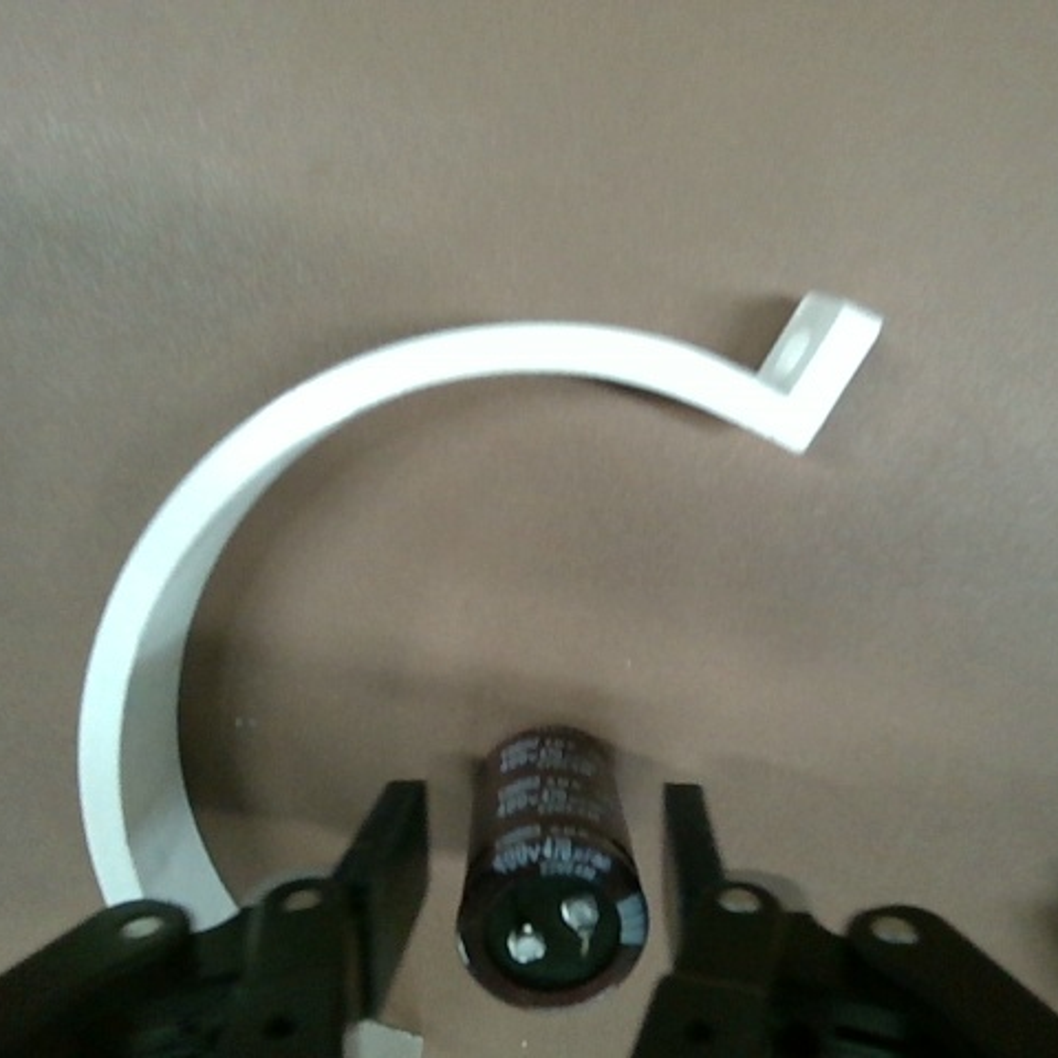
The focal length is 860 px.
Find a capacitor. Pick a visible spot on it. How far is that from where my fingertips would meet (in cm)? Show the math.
Where the fingertips would meet: pixel (541, 861), depth ~ 16.4 cm
Capacitor: pixel (556, 860), depth ~ 12.6 cm
Ahead = object depth - fingertip depth = 12.6 - 16.4 = -3.8 cm
Right of the fingertips ~ 0.5 cm
Down from the fingertips ~ -1.4 cm
Distance = sqrt(ahead**2 + right**2 + down**2) = sqrt((-3.8)**2 + 0.5**2 + (-1.4)**2) = 4.1 cm
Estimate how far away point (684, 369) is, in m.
0.138
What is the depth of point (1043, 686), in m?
0.178
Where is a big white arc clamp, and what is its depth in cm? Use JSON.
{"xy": [214, 508], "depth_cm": 13.3}
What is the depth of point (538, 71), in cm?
14.7
